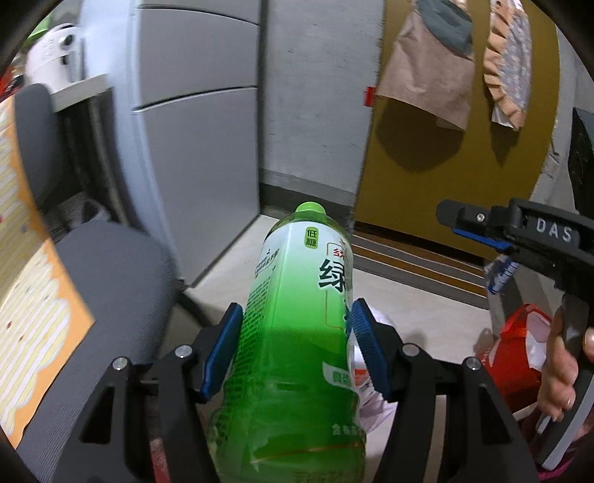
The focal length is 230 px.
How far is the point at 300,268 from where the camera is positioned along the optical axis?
0.118 metres

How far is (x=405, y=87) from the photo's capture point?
0.442 metres

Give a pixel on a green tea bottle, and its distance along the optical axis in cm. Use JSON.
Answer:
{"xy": [297, 334], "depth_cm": 9.2}

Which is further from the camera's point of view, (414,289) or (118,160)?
(414,289)

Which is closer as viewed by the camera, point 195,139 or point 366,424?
point 366,424

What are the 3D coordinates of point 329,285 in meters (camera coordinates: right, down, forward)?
(0.016, 0.018, 0.114)

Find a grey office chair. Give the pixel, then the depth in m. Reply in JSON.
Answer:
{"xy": [111, 297], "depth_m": 0.175}

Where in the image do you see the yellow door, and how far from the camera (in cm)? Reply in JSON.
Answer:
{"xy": [445, 167], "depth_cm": 65.9}

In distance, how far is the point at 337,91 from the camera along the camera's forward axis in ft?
2.272

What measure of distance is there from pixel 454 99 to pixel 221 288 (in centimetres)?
97.8

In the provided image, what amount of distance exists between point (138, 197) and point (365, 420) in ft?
2.502

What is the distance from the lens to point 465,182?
0.657 metres

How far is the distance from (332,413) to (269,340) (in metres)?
0.040

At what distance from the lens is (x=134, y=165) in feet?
1.553

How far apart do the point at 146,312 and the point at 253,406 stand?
0.163 meters

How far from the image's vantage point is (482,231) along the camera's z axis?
123mm

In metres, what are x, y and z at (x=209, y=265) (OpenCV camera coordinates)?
(-0.339, 0.057, 0.850)

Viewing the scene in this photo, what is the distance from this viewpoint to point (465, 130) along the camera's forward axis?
0.504 meters

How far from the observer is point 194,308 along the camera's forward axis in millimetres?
240

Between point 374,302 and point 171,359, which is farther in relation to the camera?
point 374,302
